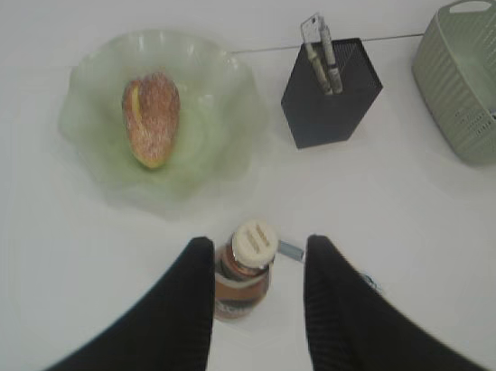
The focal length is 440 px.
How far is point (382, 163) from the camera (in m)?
0.564
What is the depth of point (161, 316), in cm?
8.0
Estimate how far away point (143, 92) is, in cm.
47.3
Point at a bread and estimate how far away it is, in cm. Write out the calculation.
Pixel: (150, 103)
Opposite edges: (146, 76), (160, 165)
Apparent size = √((160 - 146)² + (165 - 76)²) = 90 px
Physical size ≈ 10.0 cm
Depth = focal length · physical size / apparent size = 440 · 10.0 / 90 = 48.9 cm
